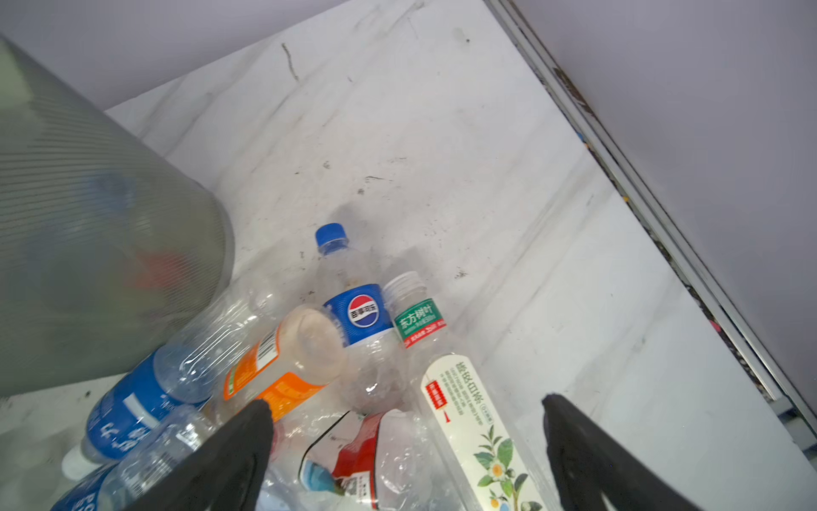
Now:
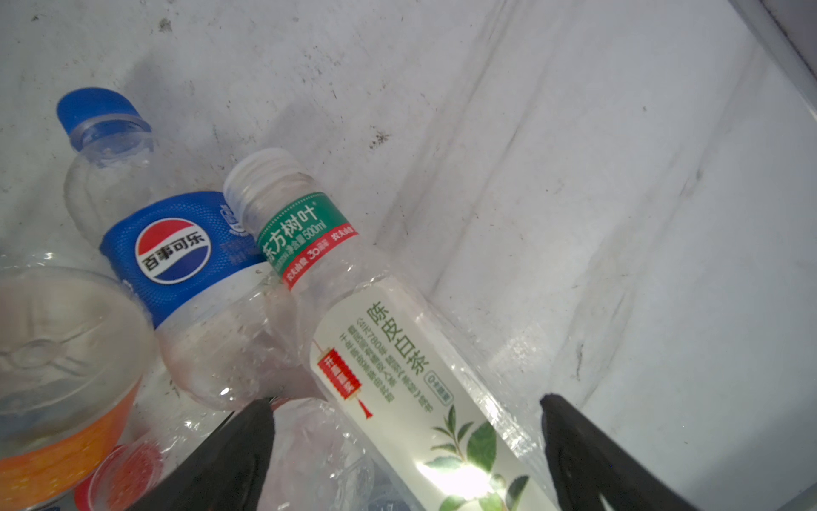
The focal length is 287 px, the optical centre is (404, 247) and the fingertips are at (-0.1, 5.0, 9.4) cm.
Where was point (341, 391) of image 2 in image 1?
[435, 404]
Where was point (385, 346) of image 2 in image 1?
[462, 385]
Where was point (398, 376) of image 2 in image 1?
[467, 402]
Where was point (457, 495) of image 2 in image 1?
[489, 476]
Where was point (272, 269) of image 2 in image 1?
[400, 332]
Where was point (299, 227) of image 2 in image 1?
[423, 314]
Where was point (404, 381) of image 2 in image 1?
[470, 405]
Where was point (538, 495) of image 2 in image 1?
[532, 486]
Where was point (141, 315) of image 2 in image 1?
[342, 339]
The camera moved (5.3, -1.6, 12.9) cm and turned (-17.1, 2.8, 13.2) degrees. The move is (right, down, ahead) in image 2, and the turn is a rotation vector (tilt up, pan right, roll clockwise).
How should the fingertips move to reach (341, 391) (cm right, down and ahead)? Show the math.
In image 1: (435, 404)
Lens distortion: small
Without the rotation = (435, 404) rotated by (17.1, -2.8, -13.2) degrees = (441, 298)
Parallax in x = 441 - 341 = 100 px
Pixels from centre = 441 - 404 = 37 px
Depth = (focal length * move right - pixels from centre * move ahead) / parallax = (287 * 5.3 - 37 * 12.9) / 100 = (1521.1 - 477.3) / 100 = 1043.8 / 100 = 10.4 cm
Right of the camera ≈ -2.3 cm
Down from the camera ≈ 4.9 cm
From the fingertips = (right, down, depth) - fingertips = (-2.3, 4.9, 10.4) - (-0.1, 5.0, 9.4) = (-2.2, -0.1, 1.0) cm
Is that point where the fingertips would close? maybe
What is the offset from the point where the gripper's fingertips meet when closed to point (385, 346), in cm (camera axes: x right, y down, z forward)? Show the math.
In image 1: (462, 385)
Lens distortion: small
Without the rotation = (462, 385) rotated by (17.1, -2.8, -13.2) degrees = (461, 277)
Parallax in x = 461 - 385 = 76 px
Pixels from centre = 461 - 404 = 57 px
Depth = (focal length * move right - pixels from centre * move ahead) / parallax = (287 * 5.3 - 57 * 12.9) / 76 = (1521.1 - 735.3) / 76 = 785.8 / 76 = 10.3 cm
Right of the camera ≈ -0.7 cm
Down from the camera ≈ 3.3 cm
From the fingertips = (right, down, depth) - fingertips = (-0.7, 3.3, 10.3) - (-0.1, 5.0, 9.4) = (-0.6, -1.7, 0.9) cm
Is that point where the fingertips would close? no
